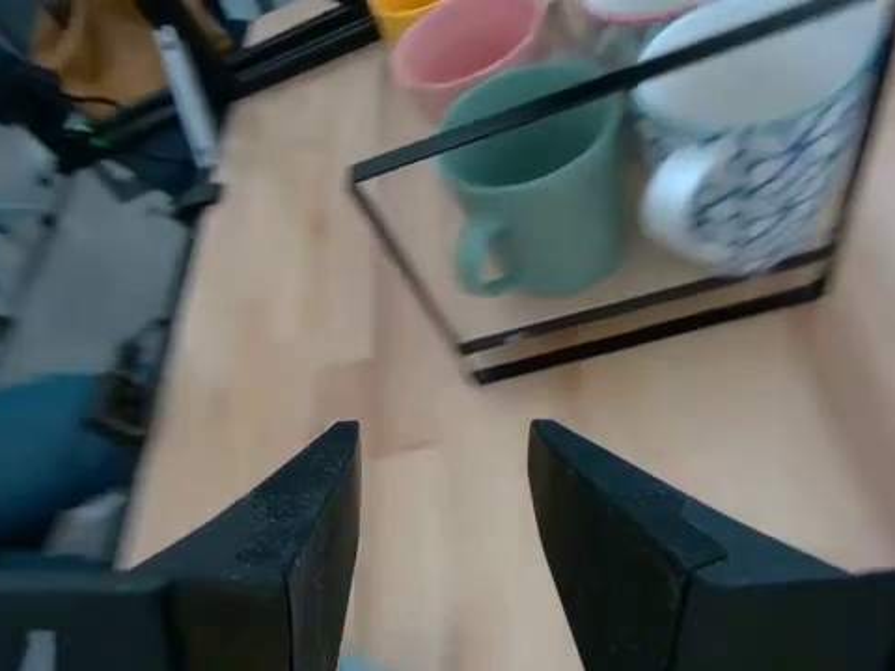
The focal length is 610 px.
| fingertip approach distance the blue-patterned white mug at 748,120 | 14.3 cm. |
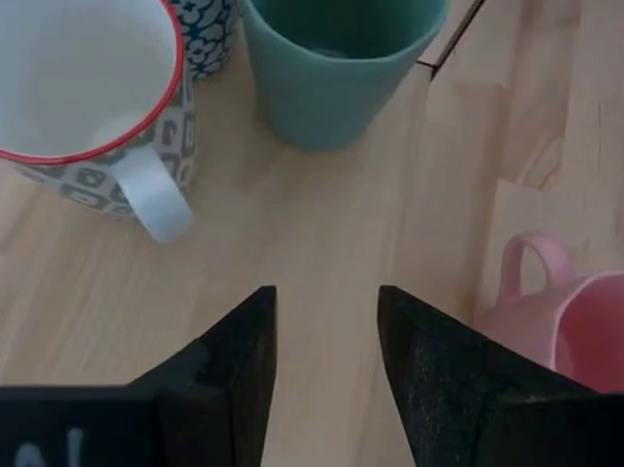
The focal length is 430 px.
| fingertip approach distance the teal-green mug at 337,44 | 18.9 cm. |
